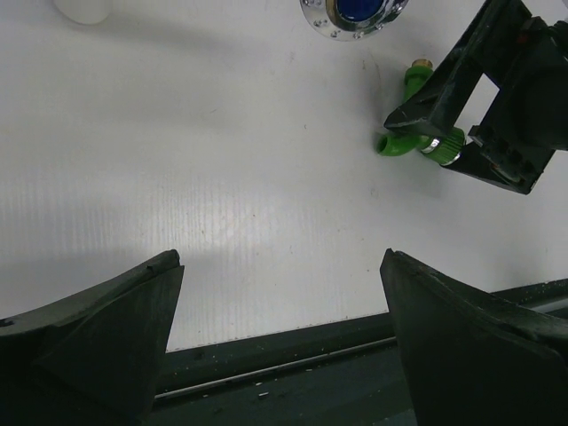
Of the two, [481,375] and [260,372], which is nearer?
[481,375]

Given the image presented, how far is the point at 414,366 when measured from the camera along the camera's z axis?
11.4 cm

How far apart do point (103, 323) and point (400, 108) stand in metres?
0.293

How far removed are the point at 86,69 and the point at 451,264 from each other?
1.209ft

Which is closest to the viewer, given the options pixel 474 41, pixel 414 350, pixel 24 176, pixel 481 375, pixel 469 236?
pixel 481 375

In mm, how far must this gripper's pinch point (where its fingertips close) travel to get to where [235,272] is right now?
119

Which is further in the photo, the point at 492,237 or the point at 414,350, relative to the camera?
the point at 492,237

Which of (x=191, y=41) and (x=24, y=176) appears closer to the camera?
(x=24, y=176)

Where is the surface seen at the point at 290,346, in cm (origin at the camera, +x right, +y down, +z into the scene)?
(0.3, 10.3, 28.0)

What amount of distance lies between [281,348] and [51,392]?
0.737 feet

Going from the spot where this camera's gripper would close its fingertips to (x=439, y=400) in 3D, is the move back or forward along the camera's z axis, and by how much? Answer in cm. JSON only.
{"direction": "back", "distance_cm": 5.4}

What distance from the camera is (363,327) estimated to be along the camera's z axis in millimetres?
314

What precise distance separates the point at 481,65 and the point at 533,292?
1.089 feet

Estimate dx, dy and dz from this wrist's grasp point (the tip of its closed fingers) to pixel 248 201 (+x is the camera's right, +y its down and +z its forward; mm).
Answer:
(-28, -30, 119)

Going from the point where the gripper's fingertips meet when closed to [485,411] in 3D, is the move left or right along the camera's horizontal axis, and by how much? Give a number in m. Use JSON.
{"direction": "right", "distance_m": 0.046}

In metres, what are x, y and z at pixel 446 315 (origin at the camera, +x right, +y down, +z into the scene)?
(0.042, 0.026, 0.091)

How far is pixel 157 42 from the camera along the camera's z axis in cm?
24.3

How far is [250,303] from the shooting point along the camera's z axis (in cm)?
26.5

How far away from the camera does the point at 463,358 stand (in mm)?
83

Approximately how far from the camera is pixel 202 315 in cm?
24.9

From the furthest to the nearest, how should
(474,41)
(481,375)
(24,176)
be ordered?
(474,41) > (24,176) > (481,375)

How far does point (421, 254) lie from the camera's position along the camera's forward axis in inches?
13.76

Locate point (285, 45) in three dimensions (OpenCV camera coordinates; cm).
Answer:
(-0.1, -14.4, 28.9)

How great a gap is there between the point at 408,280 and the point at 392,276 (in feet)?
0.054

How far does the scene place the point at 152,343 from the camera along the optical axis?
118 millimetres

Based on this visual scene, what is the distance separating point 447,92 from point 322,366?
236 millimetres

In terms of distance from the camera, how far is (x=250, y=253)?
0.876 ft
